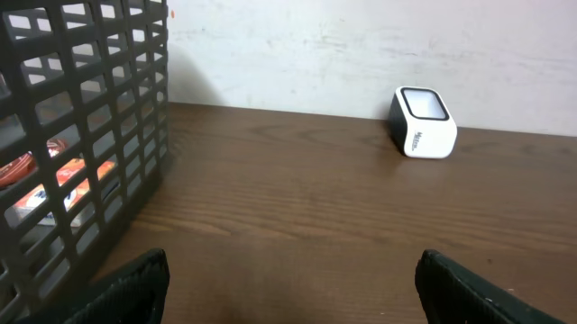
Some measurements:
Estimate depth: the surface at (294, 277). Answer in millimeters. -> 278
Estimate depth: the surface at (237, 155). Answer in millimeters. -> 448
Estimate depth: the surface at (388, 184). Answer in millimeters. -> 416
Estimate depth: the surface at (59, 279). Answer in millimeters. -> 216
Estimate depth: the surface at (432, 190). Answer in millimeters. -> 414
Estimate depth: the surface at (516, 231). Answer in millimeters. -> 355
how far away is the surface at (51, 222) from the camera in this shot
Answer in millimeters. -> 255
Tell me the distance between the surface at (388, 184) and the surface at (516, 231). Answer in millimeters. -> 160
